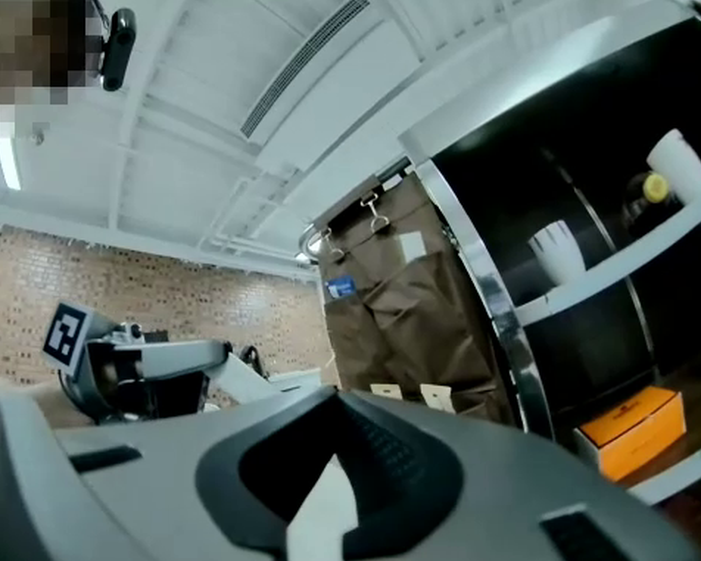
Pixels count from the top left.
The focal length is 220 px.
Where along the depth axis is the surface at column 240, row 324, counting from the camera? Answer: 2.66 meters
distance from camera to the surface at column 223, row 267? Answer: 2.77 meters
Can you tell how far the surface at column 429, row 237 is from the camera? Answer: 0.30 meters
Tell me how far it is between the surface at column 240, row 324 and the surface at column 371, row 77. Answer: 2.96 meters
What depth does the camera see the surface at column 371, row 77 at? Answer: 1.32 meters
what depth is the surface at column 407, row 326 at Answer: 0.27 meters
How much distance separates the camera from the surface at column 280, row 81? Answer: 1.20 meters
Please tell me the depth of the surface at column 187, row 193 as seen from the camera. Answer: 1.94 meters
